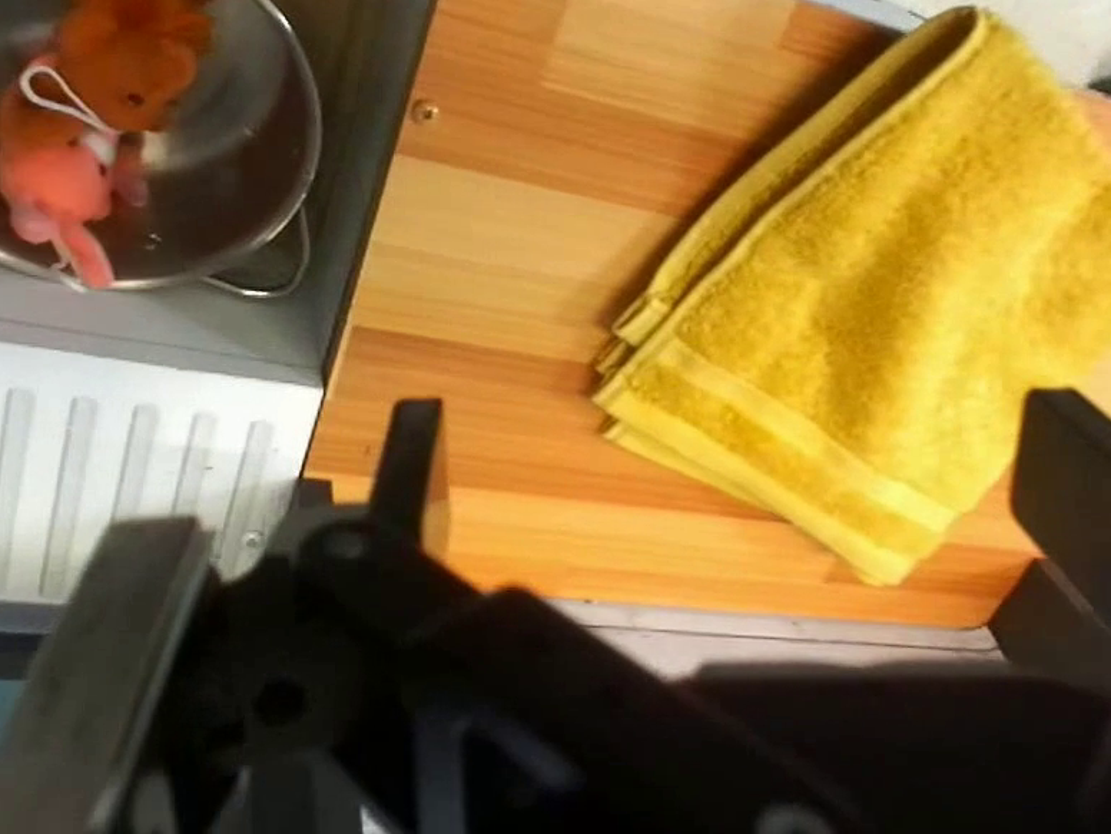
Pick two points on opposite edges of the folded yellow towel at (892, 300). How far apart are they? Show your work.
True size ≈ 17.9 cm
Endpoints: (720, 490), (1072, 103)
Apparent size = √((1072 - 720)² + (490 - 103)²) = 523 px
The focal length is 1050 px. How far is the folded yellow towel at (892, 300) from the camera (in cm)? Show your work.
Depth = focal length · true size / apparent size = 1050 · 17.9 / 523 = 35.9 cm
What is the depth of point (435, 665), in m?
0.089
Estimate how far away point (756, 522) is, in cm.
41.5
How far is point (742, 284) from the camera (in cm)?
34.5
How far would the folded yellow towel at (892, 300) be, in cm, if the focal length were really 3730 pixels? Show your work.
Depth = focal length · true size / apparent size = 3730 · 17.9 / 523 = 127.7 cm
